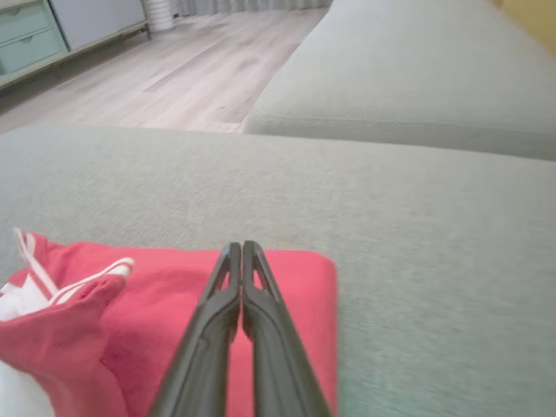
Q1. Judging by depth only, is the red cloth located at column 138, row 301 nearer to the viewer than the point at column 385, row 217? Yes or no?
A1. yes

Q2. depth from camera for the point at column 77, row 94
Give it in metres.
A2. about 1.769 m

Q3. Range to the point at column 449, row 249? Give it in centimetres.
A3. about 22.3 cm

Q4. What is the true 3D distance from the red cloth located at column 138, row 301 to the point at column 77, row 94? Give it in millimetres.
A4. about 2127 mm

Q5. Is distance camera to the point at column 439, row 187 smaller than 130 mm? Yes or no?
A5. no

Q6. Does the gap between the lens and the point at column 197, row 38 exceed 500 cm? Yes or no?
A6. no

